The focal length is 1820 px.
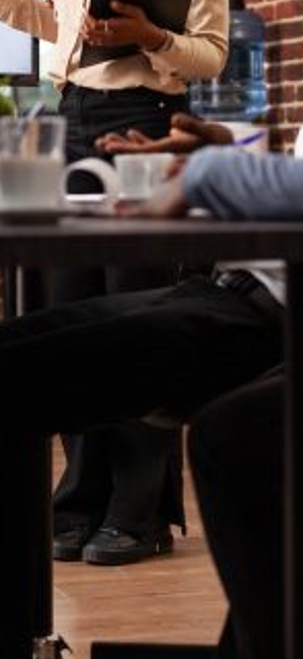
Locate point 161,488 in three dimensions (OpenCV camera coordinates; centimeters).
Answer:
(2, 32, 368)

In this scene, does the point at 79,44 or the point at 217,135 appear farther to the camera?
the point at 79,44

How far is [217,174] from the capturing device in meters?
1.74

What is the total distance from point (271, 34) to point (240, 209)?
5126 millimetres

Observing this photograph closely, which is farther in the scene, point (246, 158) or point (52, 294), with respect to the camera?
point (52, 294)

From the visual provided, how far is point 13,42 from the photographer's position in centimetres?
371

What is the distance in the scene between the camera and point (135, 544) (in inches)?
142

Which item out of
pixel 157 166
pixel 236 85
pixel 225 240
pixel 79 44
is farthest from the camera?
pixel 236 85

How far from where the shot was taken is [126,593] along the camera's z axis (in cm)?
330

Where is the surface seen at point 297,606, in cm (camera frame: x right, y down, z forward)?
(13, 25, 165)

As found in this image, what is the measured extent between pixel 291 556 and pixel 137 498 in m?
1.99

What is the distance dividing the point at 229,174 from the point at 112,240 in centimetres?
26

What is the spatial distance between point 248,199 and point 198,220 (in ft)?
0.19

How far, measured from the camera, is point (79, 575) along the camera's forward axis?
346cm

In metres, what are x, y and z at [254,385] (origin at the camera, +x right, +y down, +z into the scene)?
(0.11, 0.06, 1.97)

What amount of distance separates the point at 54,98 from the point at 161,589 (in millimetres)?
4251

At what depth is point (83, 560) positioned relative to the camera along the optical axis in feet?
11.8

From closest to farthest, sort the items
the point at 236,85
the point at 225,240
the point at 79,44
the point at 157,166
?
the point at 225,240
the point at 157,166
the point at 79,44
the point at 236,85

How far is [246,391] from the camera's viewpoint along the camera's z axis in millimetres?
1955

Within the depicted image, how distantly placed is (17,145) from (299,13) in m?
4.95

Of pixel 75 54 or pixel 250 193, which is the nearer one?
pixel 250 193

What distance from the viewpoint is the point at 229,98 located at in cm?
675

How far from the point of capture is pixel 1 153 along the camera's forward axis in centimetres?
173
